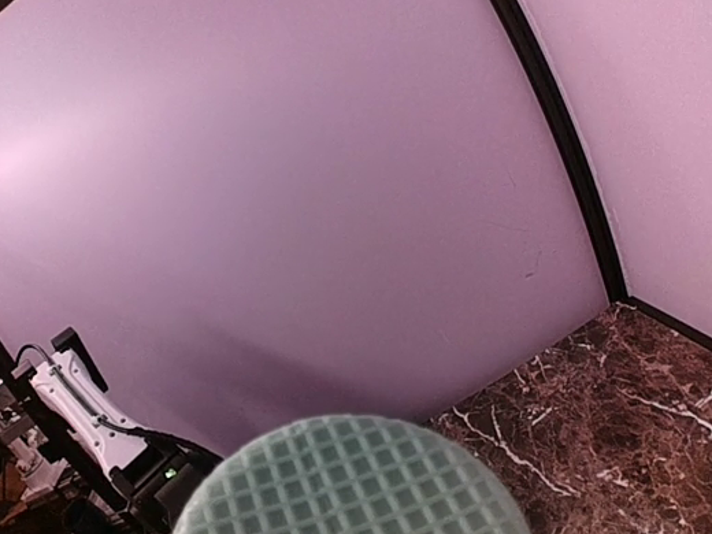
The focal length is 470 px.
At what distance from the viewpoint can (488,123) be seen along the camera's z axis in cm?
68.5

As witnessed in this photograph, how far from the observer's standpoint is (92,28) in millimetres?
557

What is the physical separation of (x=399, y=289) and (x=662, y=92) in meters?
0.47

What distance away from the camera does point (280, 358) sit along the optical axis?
28.58 inches

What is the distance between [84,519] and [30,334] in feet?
1.44

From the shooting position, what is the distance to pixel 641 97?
48.7cm

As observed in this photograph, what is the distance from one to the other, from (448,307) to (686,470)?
1.451 ft

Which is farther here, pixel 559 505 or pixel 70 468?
pixel 70 468

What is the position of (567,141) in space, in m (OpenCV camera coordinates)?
(0.341, -0.203, 0.688)

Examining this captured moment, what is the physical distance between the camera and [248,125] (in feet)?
2.08

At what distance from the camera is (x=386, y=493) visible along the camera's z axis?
2.64 inches

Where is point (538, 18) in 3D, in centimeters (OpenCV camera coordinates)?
(27.3, -37.2, 59.9)

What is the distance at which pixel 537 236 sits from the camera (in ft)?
2.44

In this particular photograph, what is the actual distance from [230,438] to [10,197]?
54.4cm

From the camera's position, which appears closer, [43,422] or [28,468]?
[43,422]

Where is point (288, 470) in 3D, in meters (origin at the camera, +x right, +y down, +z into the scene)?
(-0.011, 0.033, 0.071)

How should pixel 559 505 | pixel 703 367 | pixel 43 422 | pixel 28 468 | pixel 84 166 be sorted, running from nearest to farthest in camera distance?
pixel 559 505, pixel 703 367, pixel 84 166, pixel 43 422, pixel 28 468

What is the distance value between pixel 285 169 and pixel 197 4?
280 millimetres

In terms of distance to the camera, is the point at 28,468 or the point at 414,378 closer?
the point at 414,378

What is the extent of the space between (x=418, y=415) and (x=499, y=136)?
48.8 cm

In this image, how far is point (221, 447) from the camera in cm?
75.3

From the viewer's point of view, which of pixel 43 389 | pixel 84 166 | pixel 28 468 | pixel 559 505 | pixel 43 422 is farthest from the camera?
pixel 28 468

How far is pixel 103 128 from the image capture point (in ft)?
1.97
